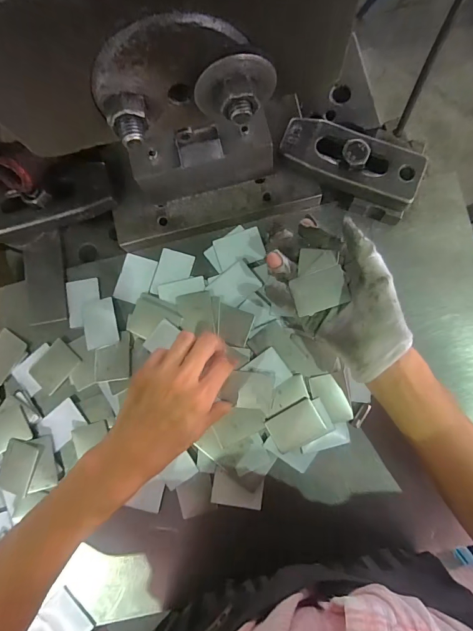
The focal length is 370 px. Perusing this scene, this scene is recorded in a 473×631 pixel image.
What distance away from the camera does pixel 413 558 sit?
0.291 m

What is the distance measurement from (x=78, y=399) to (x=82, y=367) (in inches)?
1.25

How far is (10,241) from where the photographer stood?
39.2 centimetres

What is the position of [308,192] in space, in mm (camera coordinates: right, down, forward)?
(70, -118, 359)

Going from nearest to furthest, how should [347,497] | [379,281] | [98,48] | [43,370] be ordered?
1. [98,48]
2. [379,281]
3. [347,497]
4. [43,370]

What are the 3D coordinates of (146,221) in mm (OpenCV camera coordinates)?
(-87, -91, 375)

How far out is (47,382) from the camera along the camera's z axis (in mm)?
385

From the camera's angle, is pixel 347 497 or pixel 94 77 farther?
pixel 347 497

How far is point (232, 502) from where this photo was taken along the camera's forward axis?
343 mm

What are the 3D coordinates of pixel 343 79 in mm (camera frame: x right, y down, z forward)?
(113, -246, 393)

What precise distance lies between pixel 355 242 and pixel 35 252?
31.9 cm

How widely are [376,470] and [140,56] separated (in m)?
0.353

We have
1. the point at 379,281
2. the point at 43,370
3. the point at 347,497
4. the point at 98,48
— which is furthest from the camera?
the point at 43,370

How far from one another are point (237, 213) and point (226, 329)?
0.374ft

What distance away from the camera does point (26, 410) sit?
37.9 cm

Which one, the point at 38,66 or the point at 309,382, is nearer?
the point at 38,66

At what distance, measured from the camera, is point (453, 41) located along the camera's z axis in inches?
46.84

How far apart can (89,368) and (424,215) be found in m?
0.367

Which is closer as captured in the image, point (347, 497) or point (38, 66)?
point (38, 66)

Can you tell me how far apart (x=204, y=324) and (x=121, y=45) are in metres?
0.243

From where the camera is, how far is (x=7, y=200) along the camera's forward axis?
0.368 m

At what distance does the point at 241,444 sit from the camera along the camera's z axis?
0.346 metres

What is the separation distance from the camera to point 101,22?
0.143 meters
